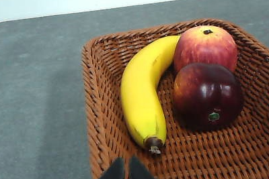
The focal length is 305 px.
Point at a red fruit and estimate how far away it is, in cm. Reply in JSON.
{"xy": [206, 47], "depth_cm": 31.5}
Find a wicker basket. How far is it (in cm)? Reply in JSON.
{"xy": [109, 133], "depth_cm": 24.2}
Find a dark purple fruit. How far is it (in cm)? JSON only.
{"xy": [208, 94], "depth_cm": 27.0}
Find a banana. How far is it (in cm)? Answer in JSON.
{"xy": [142, 93], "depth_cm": 29.1}
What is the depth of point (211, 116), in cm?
27.8
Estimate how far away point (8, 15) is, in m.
0.682
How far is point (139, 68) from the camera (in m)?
0.331
